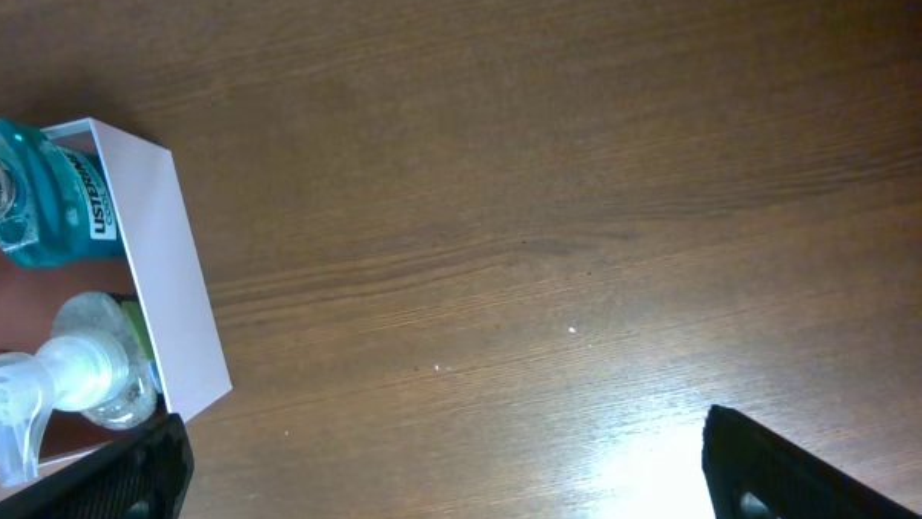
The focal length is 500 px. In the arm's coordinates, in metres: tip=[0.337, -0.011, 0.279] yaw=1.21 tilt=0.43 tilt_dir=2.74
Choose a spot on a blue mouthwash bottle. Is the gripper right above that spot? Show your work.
Blue mouthwash bottle: pixel (25, 186)
Spot straight below the gripper: (421, 307)
Error right in the image: about -0.199 m
Error up in the image: about 0.070 m
Image right, in the arm's axes = (cos(yaw), sin(yaw)) = (cos(1.21), sin(1.21)) = (0.353, 0.936)
Image up, in the arm's axes = (-sin(yaw), cos(yaw)) = (-0.936, 0.353)
Move = error right * image right + error up * image up = -0.199 * (0.353, 0.936) + 0.070 * (-0.936, 0.353) = (-0.136, -0.162) m
Target = tip + move = (0.337, -0.011) + (-0.136, -0.162) = (0.201, -0.173) m
Distance to move = sqrt((-0.136)^2 + (-0.162)^2) = 0.212 m
Lined up (within 0.02 m)? 0.212 >= 0.02, so no
